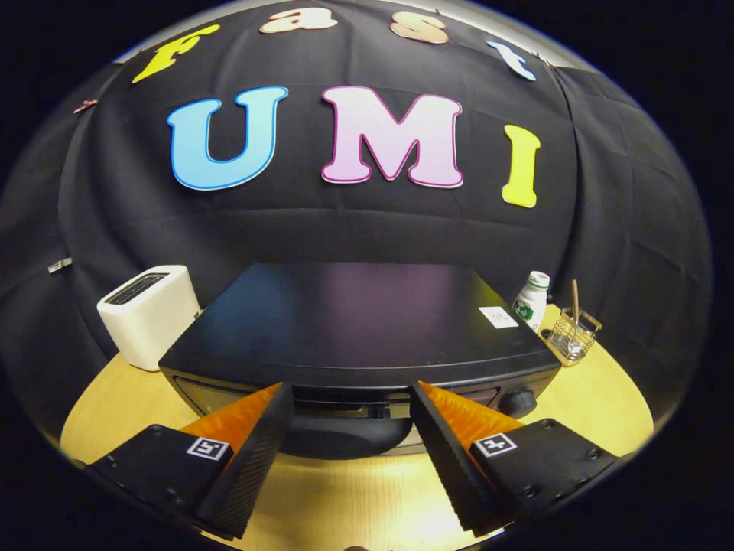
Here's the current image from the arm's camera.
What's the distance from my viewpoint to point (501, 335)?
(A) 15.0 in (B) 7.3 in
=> (B)
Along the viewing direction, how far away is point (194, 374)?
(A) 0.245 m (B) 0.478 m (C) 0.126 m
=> (C)
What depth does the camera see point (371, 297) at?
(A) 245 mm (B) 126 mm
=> (A)
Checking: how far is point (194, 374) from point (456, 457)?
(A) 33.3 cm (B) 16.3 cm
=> (B)
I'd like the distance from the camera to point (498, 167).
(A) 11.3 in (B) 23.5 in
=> (B)
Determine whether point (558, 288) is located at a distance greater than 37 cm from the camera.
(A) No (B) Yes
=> (B)
